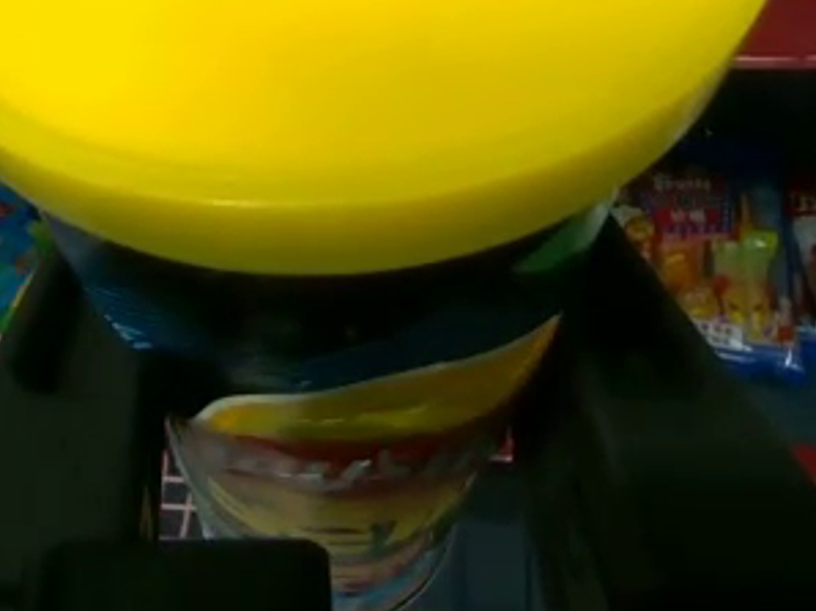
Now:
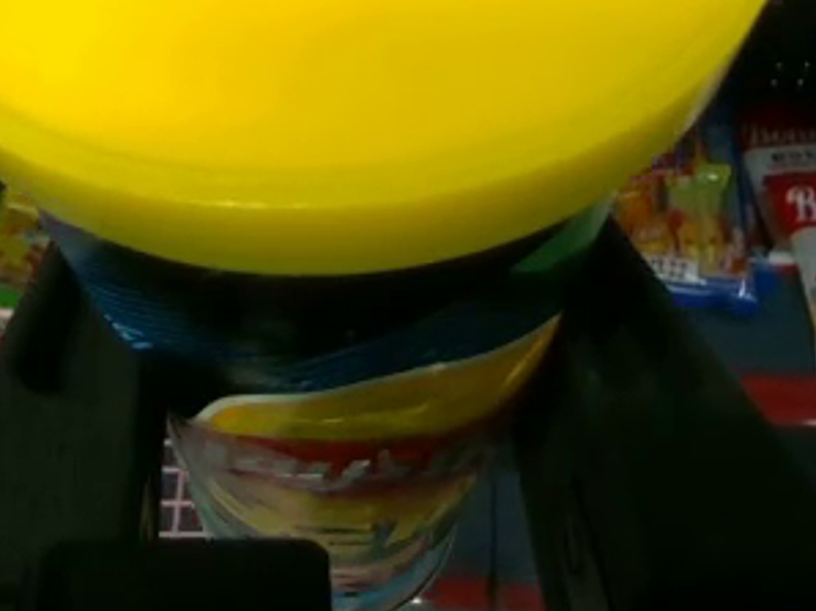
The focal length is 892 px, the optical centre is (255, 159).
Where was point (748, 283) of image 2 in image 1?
[795, 352]
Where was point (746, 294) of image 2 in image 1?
[792, 363]
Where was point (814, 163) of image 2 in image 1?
out of view
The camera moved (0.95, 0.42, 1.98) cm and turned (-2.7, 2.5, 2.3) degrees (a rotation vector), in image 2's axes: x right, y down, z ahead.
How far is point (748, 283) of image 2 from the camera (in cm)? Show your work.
Same point in image 1: (795, 352)
Lens distortion: small
Corrected for the turn = (795, 352) rotated by (2.7, -2.5, -2.3) degrees = (745, 284)
Disparity in x = 745 − 748 = -3 px, too small to triangulate
Depth by eye ≈ 66.7 cm
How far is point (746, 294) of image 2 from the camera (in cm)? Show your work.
Same point in image 1: (792, 363)
Lens distortion: small
Corrected for the turn = (792, 363) rotated by (2.7, -2.5, -2.3) degrees = (742, 295)
Disparity in x = 742 − 746 = -4 px, too small to triangulate
Depth by eye ≈ 66.4 cm
